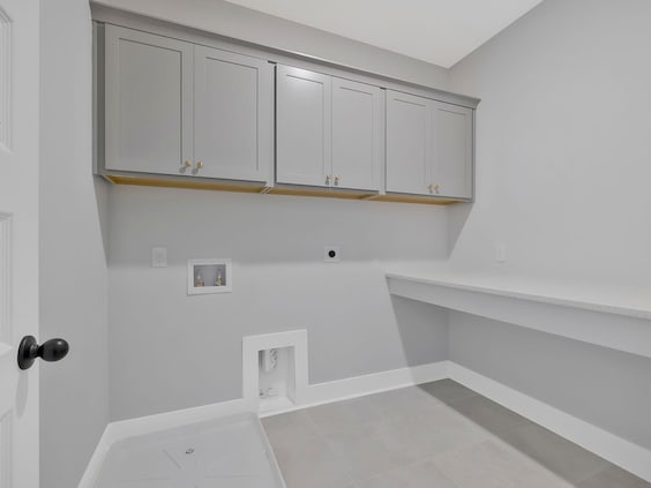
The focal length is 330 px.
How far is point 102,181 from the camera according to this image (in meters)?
1.77

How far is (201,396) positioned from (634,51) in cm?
301

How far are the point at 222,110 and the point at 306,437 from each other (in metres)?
1.91

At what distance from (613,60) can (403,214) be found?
1.49 metres

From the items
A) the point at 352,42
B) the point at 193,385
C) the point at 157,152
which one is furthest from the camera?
the point at 352,42

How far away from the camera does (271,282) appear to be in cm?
221

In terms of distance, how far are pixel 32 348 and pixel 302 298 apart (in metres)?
1.66

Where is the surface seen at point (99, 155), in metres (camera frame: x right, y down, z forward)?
(-1.06, -0.42, 1.62)

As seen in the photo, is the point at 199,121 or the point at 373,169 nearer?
the point at 199,121

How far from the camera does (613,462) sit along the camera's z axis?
5.22ft

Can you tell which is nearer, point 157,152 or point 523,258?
point 157,152

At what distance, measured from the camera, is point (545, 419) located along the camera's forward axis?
1.93 metres

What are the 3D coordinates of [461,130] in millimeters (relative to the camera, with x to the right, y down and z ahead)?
(1034, -859, 2441)

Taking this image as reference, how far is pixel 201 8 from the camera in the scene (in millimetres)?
2090

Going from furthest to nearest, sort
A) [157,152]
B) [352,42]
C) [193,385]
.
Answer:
[352,42], [193,385], [157,152]

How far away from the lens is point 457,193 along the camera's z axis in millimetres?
2433

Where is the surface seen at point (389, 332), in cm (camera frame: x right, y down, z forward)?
(51, 69, 254)

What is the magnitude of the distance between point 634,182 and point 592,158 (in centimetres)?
25

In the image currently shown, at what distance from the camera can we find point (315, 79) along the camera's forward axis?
2.01m

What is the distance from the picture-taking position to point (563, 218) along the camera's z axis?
188cm

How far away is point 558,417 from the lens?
186 centimetres

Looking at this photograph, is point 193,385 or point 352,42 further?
point 352,42

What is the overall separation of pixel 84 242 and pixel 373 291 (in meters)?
1.78
